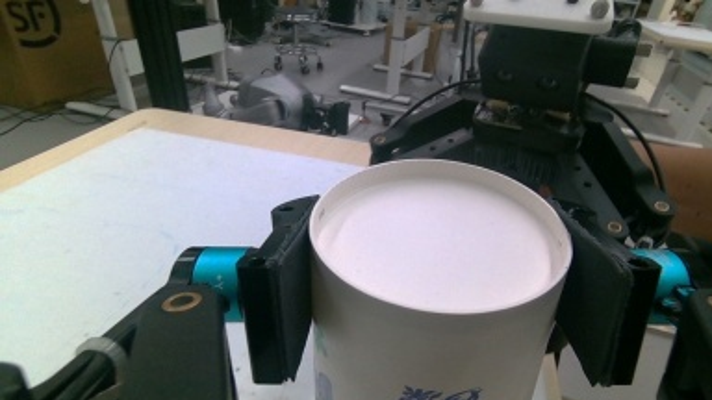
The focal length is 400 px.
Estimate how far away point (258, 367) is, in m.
0.081
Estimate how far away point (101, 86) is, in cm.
218.5
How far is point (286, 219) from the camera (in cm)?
9.4
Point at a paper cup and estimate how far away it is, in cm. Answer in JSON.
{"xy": [440, 243], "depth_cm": 9.1}
